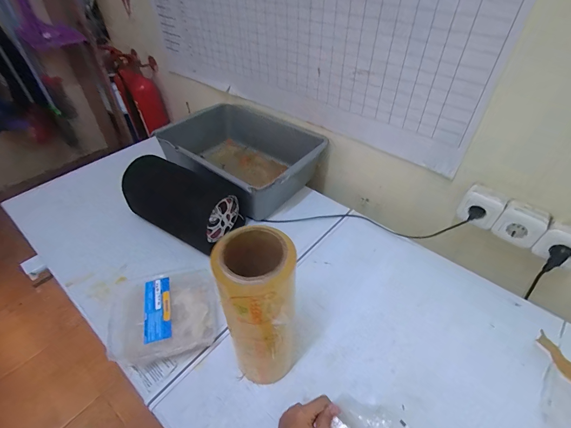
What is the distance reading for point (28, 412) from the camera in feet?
4.58

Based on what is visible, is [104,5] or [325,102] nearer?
[325,102]

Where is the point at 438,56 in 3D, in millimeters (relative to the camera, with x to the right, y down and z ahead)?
(313, -323, 626)

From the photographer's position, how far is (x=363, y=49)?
718 millimetres

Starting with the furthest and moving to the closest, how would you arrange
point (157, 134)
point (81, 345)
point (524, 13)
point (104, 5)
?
point (81, 345) → point (104, 5) → point (157, 134) → point (524, 13)

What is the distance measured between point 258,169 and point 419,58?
0.56m

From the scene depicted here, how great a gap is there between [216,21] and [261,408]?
106.9 centimetres

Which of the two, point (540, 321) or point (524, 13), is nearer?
point (524, 13)

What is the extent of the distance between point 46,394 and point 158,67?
157.8 cm

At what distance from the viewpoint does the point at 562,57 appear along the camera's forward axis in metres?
0.51

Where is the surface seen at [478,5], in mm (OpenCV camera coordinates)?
(344, -373, 545)

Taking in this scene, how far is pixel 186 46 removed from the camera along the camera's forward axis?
3.819 feet

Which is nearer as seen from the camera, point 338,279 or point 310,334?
point 310,334

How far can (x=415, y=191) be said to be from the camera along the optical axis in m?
0.89

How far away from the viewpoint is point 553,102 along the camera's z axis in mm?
540

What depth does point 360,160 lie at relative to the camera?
917 mm

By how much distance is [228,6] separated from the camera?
912mm

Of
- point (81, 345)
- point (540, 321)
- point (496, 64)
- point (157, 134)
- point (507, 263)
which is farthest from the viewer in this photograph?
point (81, 345)

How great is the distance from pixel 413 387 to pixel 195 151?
3.082 ft

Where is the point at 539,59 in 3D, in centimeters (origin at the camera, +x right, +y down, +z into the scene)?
(44.1, -26.9, 53.0)

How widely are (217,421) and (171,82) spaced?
1.29 meters

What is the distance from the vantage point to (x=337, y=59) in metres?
0.77

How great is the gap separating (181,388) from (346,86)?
2.551 ft
